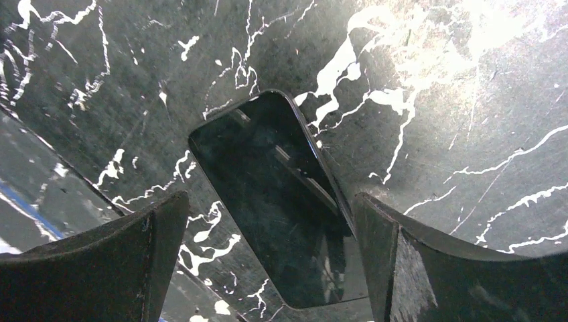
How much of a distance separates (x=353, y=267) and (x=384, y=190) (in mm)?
58

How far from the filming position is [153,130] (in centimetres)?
18.6

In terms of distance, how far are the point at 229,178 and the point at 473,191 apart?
0.138 meters

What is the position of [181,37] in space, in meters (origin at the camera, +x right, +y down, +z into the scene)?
(-0.057, -0.070, 0.160)

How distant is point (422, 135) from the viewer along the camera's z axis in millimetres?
152

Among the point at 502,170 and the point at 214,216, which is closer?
the point at 502,170

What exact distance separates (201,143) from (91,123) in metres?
0.086

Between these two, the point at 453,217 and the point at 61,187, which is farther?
the point at 61,187

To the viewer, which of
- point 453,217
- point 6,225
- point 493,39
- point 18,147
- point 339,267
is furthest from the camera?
point 6,225

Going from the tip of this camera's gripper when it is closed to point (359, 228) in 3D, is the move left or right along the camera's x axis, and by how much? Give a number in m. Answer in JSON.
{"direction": "right", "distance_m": 0.043}

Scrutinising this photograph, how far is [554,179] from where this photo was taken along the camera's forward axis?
0.146 m

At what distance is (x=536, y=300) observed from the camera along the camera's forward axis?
47 mm

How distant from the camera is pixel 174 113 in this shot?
178 mm

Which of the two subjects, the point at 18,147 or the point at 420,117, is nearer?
the point at 420,117

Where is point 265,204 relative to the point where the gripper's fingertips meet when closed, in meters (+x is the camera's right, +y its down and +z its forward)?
(-0.004, 0.007, 0.031)

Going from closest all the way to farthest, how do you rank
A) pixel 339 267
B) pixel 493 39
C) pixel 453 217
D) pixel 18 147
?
pixel 493 39, pixel 453 217, pixel 339 267, pixel 18 147

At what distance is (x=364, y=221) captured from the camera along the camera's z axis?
0.426 feet

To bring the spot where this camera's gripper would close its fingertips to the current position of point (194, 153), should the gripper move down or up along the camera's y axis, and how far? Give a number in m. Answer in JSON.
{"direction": "up", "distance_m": 0.024}

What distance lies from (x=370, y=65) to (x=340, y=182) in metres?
0.066

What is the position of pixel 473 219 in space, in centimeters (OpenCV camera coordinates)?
(10.7, 3.1, 16.2)

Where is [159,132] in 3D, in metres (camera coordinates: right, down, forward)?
(-0.080, -0.020, 0.186)

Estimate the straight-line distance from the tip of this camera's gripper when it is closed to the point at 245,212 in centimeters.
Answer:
4.1

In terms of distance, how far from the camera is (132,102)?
182 mm

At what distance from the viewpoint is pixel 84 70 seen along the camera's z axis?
7.11 inches

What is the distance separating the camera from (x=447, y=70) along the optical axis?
0.139m

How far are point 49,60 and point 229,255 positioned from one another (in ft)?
0.574

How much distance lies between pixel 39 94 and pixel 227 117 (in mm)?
140
